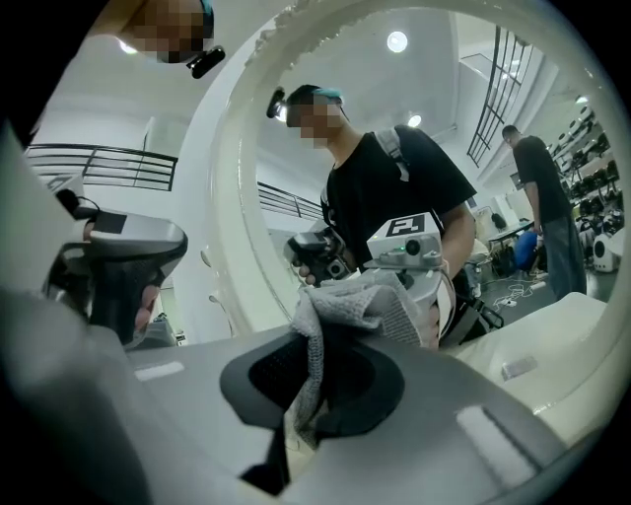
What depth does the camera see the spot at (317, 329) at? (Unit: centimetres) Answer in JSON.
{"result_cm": 8.7}
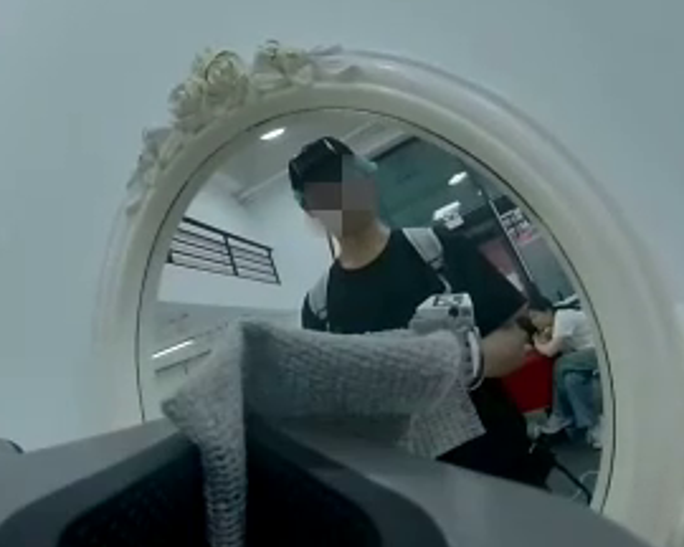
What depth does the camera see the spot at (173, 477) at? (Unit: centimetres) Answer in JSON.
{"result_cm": 7.8}
